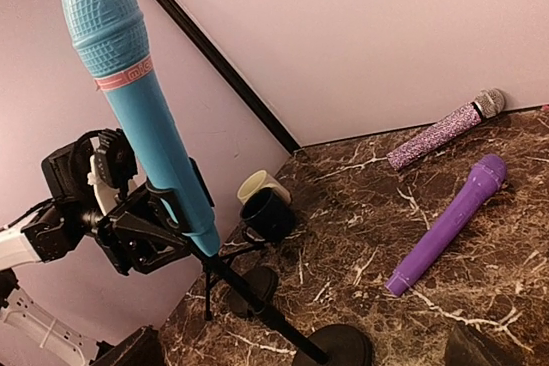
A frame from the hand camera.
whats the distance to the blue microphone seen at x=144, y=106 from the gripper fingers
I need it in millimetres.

roughly 166 millimetres

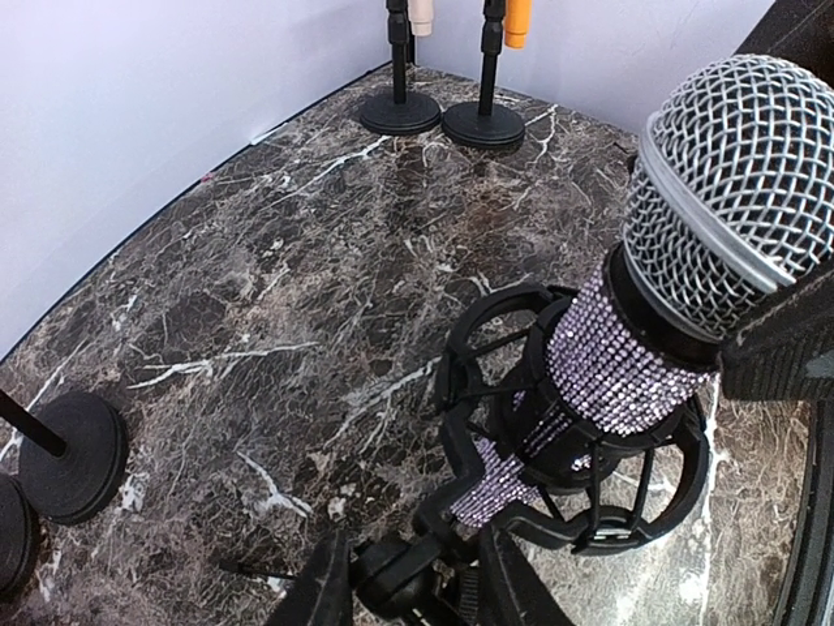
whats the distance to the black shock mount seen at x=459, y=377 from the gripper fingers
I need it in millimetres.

roughly 53 millimetres

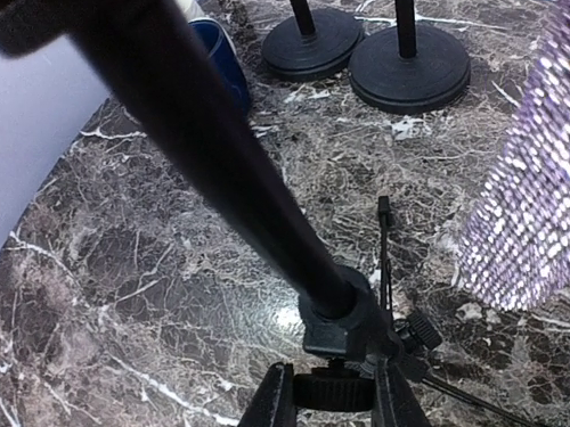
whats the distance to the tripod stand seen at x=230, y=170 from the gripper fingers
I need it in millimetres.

roughly 71 millimetres

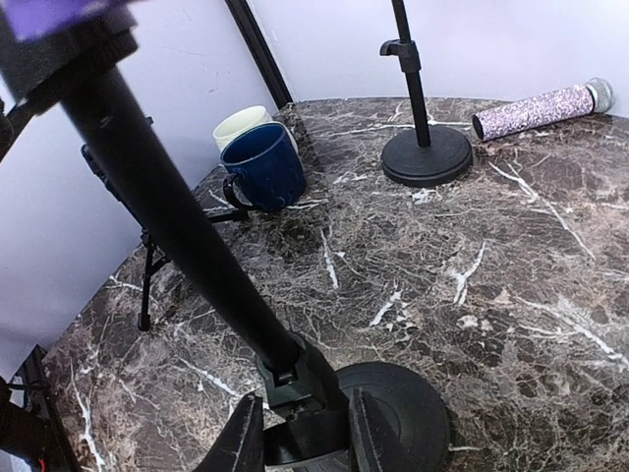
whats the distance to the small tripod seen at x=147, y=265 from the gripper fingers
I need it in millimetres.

roughly 349 millimetres

